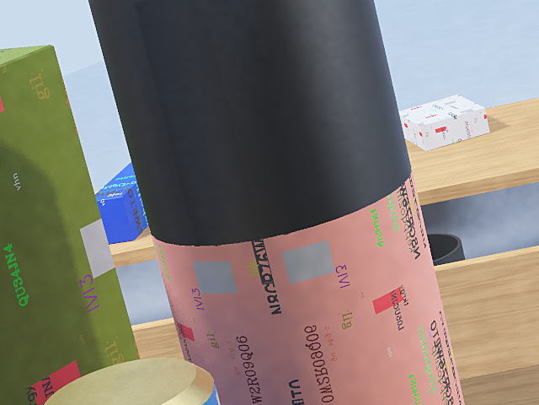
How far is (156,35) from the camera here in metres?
0.505

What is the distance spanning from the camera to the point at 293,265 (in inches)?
20.39

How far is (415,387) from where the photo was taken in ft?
1.773

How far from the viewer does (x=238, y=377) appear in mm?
535

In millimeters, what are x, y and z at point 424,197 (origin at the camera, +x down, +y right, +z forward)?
(-4, 143, 1572)

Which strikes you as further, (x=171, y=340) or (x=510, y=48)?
(x=510, y=48)

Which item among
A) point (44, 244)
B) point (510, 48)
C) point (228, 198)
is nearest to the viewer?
point (228, 198)

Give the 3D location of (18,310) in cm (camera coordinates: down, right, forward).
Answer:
(3.9, -9.0, 60.9)

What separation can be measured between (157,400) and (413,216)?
0.387ft

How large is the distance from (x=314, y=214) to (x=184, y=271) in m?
0.048

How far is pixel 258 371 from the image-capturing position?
531mm

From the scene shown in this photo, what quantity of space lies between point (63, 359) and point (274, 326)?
128 mm

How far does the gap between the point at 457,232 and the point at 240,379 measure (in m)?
1.144

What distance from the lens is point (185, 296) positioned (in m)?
0.539

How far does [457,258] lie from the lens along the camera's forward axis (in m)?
1.491

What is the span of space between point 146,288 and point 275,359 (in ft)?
3.897

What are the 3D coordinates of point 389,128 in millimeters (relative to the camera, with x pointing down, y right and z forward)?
(-23, 37, 532)

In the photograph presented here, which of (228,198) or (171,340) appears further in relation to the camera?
(171,340)

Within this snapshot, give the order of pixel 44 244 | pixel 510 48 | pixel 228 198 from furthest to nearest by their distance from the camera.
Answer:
pixel 510 48 > pixel 44 244 > pixel 228 198

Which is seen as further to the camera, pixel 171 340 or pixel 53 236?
pixel 171 340

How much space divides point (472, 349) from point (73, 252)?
2.717ft

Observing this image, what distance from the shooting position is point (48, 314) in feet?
2.031

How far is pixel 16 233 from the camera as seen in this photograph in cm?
60.8
